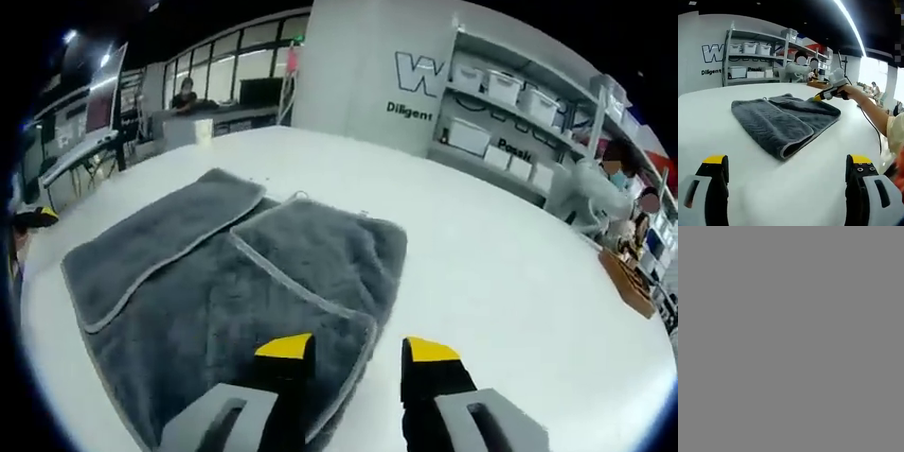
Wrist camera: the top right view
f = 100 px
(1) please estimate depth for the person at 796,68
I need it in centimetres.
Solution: 159.0 centimetres
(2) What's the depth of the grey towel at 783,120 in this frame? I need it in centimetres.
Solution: 33.3 centimetres
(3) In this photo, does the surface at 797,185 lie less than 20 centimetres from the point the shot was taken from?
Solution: yes
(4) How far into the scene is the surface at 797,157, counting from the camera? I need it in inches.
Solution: 8.3 inches
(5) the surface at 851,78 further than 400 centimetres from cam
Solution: yes
